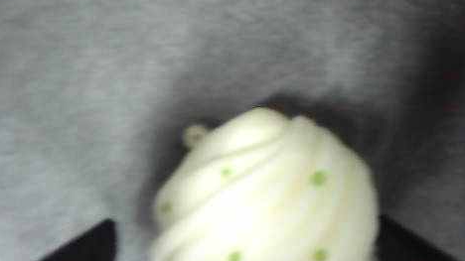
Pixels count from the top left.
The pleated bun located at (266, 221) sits 3 centimeters from the gripper's fingertips.
